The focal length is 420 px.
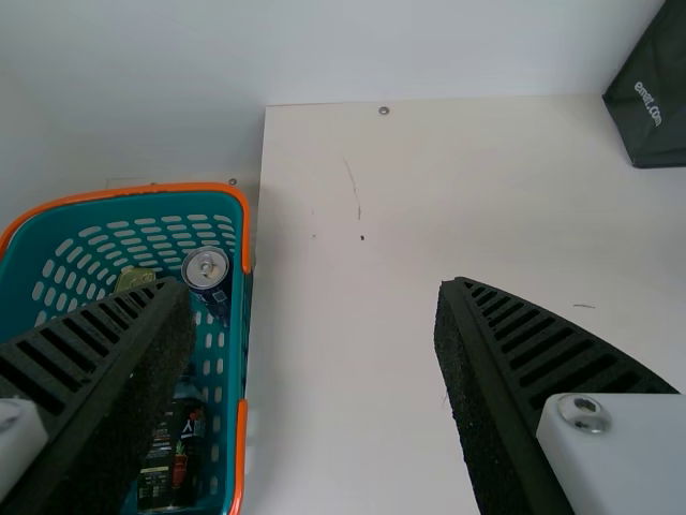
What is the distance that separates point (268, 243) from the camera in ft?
1.649

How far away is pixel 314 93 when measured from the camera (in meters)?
0.583

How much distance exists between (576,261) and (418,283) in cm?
18.6

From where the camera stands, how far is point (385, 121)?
1.907 feet

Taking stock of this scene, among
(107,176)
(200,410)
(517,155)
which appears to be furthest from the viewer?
(107,176)

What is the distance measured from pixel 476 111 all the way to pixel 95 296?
1.903 feet

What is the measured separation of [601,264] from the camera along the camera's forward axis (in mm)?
478

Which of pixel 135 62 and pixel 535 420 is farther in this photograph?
pixel 135 62

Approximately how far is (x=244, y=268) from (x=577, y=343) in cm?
36.3

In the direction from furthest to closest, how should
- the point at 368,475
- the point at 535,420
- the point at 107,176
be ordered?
the point at 107,176, the point at 368,475, the point at 535,420

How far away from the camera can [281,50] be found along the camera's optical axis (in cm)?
52.3

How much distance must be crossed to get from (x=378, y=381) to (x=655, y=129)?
1.470ft

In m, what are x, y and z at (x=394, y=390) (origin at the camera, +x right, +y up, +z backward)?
(0.053, -0.140, -0.422)

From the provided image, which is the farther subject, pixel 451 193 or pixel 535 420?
pixel 451 193

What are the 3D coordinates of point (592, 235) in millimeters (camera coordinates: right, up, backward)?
(297, 19, -494)

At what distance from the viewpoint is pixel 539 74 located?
56.7 cm

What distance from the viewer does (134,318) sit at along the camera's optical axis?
0.101m

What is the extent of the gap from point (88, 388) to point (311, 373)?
14.58 inches

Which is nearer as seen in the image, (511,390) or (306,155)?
(511,390)

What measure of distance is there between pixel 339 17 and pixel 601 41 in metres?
0.333

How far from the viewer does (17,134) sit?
55.2 cm

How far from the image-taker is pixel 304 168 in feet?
1.804

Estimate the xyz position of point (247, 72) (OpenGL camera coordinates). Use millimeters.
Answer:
(-126, 235, -547)
